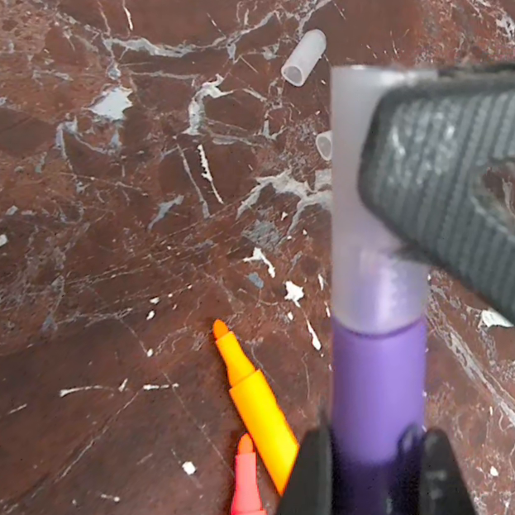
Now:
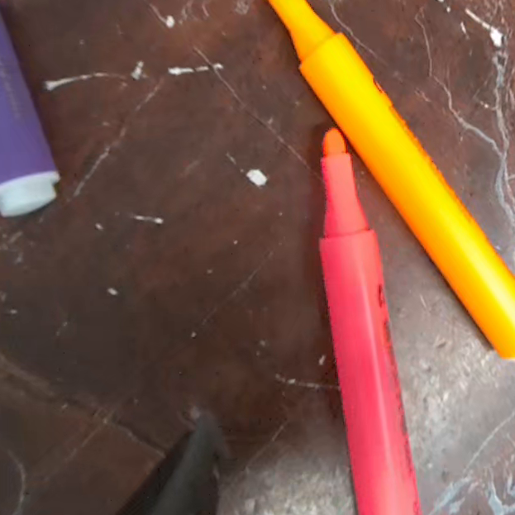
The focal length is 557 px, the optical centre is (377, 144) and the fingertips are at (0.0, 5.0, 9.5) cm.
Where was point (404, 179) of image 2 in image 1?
[288, 473]
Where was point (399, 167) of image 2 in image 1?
[285, 464]
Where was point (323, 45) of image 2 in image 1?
[248, 378]
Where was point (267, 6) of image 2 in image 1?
[214, 348]
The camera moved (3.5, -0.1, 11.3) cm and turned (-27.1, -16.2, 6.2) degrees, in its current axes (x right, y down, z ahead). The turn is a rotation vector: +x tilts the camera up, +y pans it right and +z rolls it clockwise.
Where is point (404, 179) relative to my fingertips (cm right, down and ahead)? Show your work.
Same point in image 1: (288, 473)
Lens distortion: small
With the camera's turn undone = (288, 473) rotated by (27.1, 16.2, -6.2) degrees = (468, 176)
Disparity in x = 468 - 404 = 64 px
Pixels from centre = 468 - 377 = 91 px
Depth = (focal length * move right - pixels from centre * move ahead) / disparity = (557 * 3.5 - 91 * 11.3) / 64 = (1949.5 - 1028.3) / 64 = 921.2 / 64 = 14.4 cm
Right of the camera = (x - centre x) * depth / focal length = (404 - 377) * 14.4 / 557 = 0.7 cm
Down from the camera = (y - centre y) * depth / focal length = (179 - 144) * 14.4 / 557 = 0.9 cm
Offset = (right, down, depth) - fingertips = (0.7, 0.9, 14.4) - (0.0, 5.0, 9.5) = (0.7, -4.1, 4.9) cm
Between the fingers? no
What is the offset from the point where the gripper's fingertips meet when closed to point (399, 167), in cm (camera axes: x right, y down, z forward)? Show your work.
Same point in image 1: (285, 464)
Lens distortion: small
With the camera's turn undone = (285, 464) rotated by (27.1, 16.2, -6.2) degrees = (465, 169)
Disparity in x = 465 - 399 = 66 px
Pixels from centre = 465 - 377 = 88 px
Depth = (focal length * move right - pixels from centre * move ahead) / disparity = (557 * 3.5 - 88 * 11.3) / 66 = (1949.5 - 994.4) / 66 = 955.1 / 66 = 14.5 cm
Right of the camera = (x - centre x) * depth / focal length = (399 - 377) * 14.5 / 557 = 0.6 cm
Down from the camera = (y - centre y) * depth / focal length = (167 - 144) * 14.5 / 557 = 0.6 cm
Offset = (right, down, depth) - fingertips = (0.6, 0.6, 14.5) - (0.0, 5.0, 9.5) = (0.6, -4.4, 5.0) cm
Between the fingers? no
